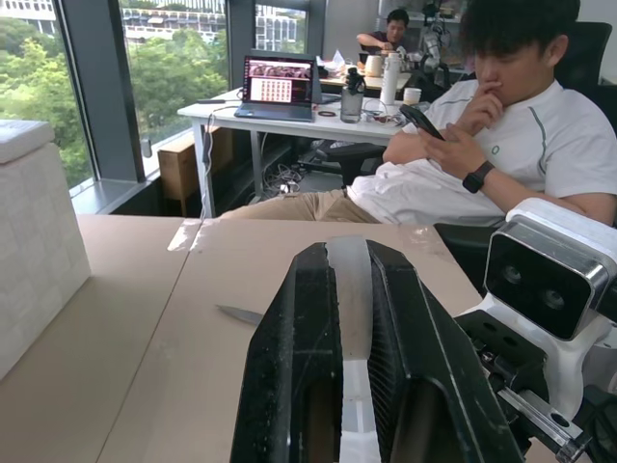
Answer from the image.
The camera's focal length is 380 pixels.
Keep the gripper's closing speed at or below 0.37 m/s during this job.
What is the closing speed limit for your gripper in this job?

0.37 m/s

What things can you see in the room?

Two people, a laptop, a phone, tables, bottles, windows, a white box, a camera and gripper jaws

When you look at this picture and think about how far things are from the camera, which would you say is nearer, the spot at pixel column 507, row 324 or the spot at pixel column 488, row 202?

The spot at pixel column 507, row 324.

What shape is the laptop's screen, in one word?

Rectangular

Distance from camera: which is greater, the desk at pixel column 328, row 122 or the person at pixel column 482, row 145?

The desk.

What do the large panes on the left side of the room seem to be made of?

They seem to be made of clear glass.

